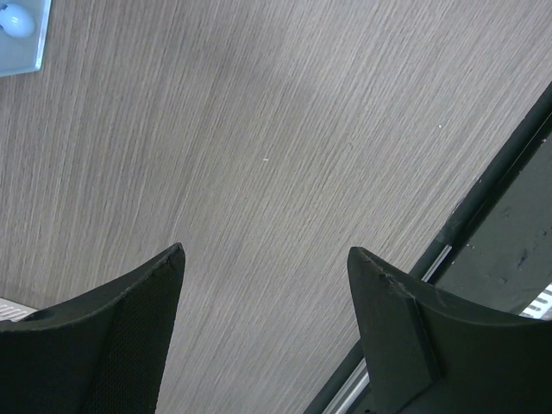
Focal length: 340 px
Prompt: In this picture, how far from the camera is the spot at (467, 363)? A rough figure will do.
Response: Its depth is about 6 centimetres.

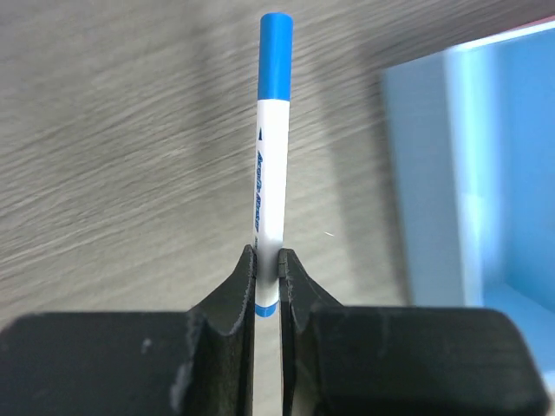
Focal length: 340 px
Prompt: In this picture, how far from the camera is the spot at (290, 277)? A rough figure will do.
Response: Its depth is about 10 centimetres.

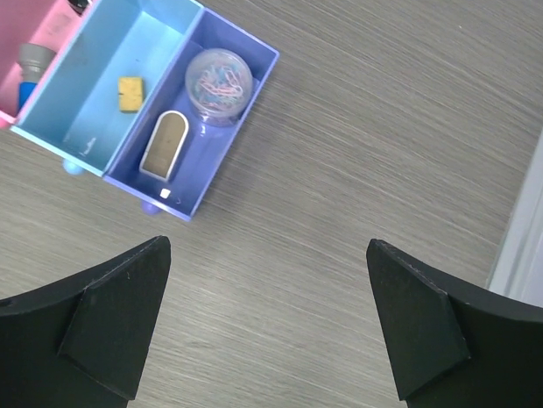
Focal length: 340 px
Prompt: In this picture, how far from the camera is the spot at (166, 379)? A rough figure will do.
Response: Its depth is about 34 centimetres.

